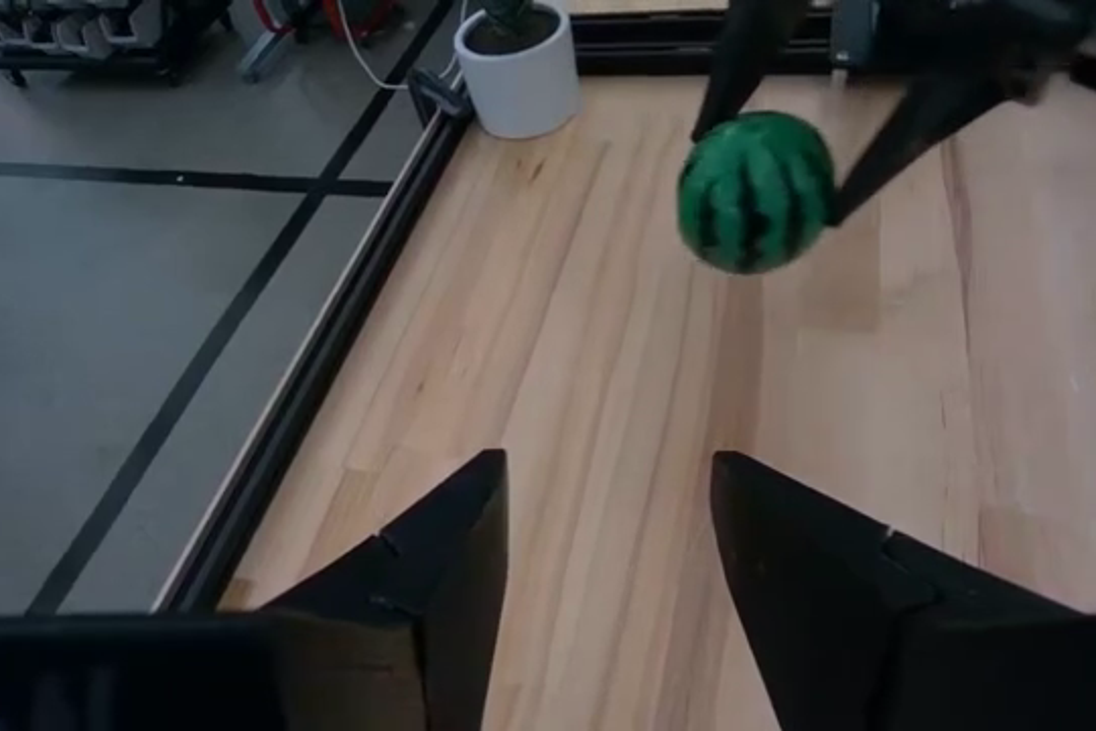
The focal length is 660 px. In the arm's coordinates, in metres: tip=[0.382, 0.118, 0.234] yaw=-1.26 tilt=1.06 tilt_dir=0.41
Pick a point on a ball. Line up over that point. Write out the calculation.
Ball: at (756, 193)
Where the gripper would land: below the picture
Gap right in the picture ≈ 0.052 m
Gap up in the picture ≈ 0.135 m
Picture right, in the arm's axes = (cos(yaw), sin(yaw)) = (cos(-1.26), sin(-1.26)) = (0.306, -0.952)
Picture up, in the arm's axes = (-sin(yaw), cos(yaw)) = (0.952, 0.306)
Move = gap right × picture right + gap up × picture up = 0.052 × (0.306, -0.952) + 0.135 × (0.952, 0.306) = (0.144, -0.008) m
Goal = tip + move = (0.382, 0.118) + (0.144, -0.008) = (0.526, 0.110) m
Distance to move = √(0.144² + (-0.008)²) = 0.144 m
Lined up already (within 0.02 m)? 0.144 ≥ 0.02, so no
